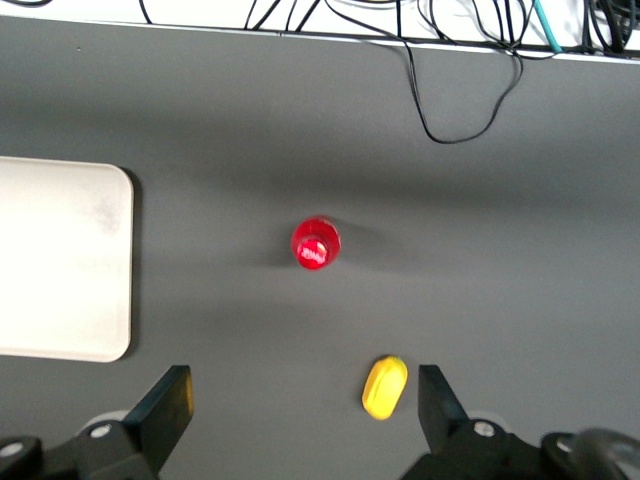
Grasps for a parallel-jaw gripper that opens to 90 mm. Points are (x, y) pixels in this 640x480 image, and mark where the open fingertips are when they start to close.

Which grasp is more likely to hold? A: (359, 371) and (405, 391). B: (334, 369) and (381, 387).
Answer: A

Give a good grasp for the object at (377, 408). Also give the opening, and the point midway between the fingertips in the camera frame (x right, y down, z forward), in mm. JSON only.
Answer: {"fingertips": [[358, 370], [406, 392]], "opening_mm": 73, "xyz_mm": [79, 192, 521]}

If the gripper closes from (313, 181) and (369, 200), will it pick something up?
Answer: No

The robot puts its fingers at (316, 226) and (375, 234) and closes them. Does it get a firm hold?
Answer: No

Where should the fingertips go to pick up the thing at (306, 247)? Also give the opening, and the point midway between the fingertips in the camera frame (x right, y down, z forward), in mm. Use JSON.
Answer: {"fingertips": [[289, 228], [345, 260]], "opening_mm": 60, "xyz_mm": [-6, 4, 359]}

